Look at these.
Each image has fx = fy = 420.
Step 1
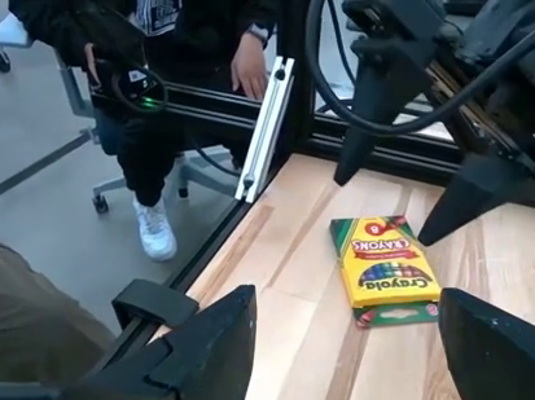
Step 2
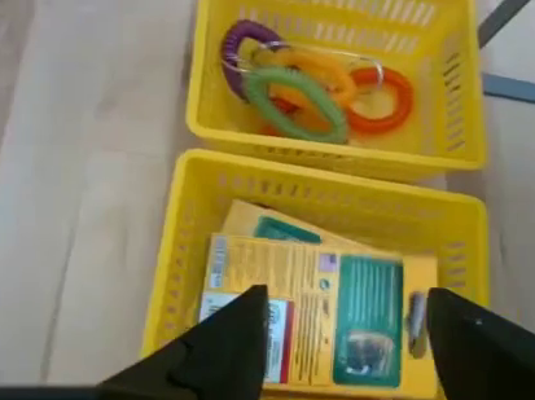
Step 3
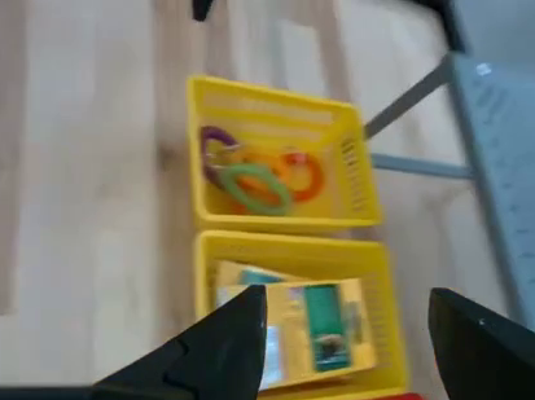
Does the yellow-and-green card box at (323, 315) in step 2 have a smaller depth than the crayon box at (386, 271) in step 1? yes
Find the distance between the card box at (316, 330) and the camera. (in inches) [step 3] 12.1 in
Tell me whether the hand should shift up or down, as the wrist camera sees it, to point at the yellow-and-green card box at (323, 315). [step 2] down
